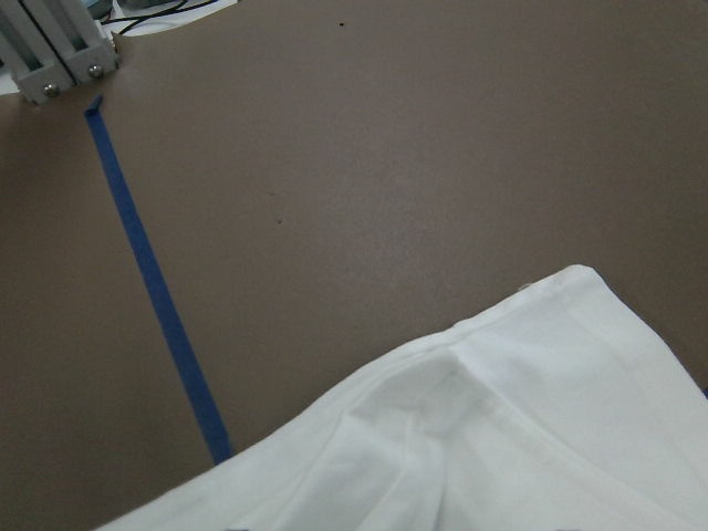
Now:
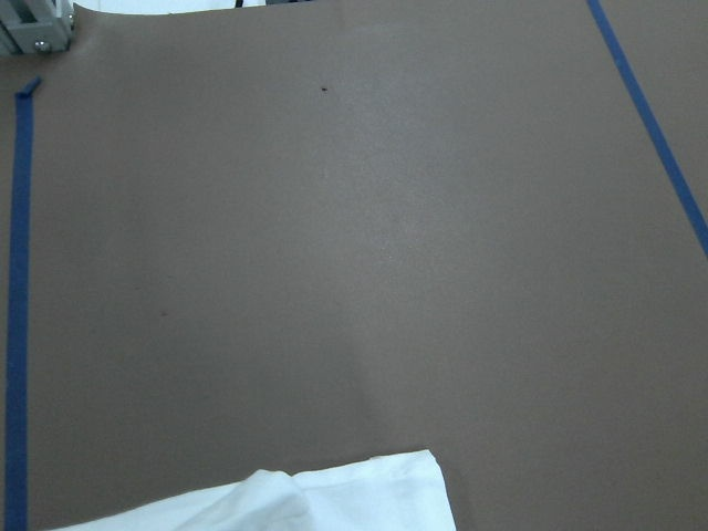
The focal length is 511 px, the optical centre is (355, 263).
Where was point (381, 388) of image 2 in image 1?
[503, 229]
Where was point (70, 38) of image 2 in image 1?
[116, 59]
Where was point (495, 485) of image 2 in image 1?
[651, 272]
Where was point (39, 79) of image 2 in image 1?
[100, 96]
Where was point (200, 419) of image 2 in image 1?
[346, 304]
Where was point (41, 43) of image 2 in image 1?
[94, 68]
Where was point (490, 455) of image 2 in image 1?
[634, 250]
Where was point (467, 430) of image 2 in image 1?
[601, 237]
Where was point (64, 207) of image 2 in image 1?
[156, 181]
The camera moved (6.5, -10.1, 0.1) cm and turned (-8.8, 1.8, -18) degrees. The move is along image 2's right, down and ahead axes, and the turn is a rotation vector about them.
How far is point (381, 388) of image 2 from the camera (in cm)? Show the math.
In image 1: (503, 229)
Lens distortion: small
Corrected for the turn = (503, 229) rotated by (8.8, -1.8, 18) degrees = (504, 196)
Shift in y = 196 − 388 = -192 px
Pixels from centre = 196 − 263 = -67 px
Depth = (focal length × move down − pixels from centre × move ahead) ÷ shift = (511 × (-10.1) − (-67) × 0.1) ÷ (-192) = (-5161.1 − (-6.7)) ÷ (-192) = -5154.4 ÷ (-192) = 26.8 cm
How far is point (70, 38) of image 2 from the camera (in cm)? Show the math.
In image 1: (116, 59)
Lens distortion: small
Corrected for the turn = (116, 59) rotated by (8.8, -1.8, 18) degrees = (170, -117)
Shift in y = -117 − 38 = -155 px
Pixels from centre = -117 − 263 = -380 px
Depth = (focal length × move down − pixels from centre × move ahead) ÷ shift = (511 × (-10.1) − (-380) × 0.1) ÷ (-155) = (-5161.1 − (-38)) ÷ (-155) = -5123.1 ÷ (-155) = 33.1 cm
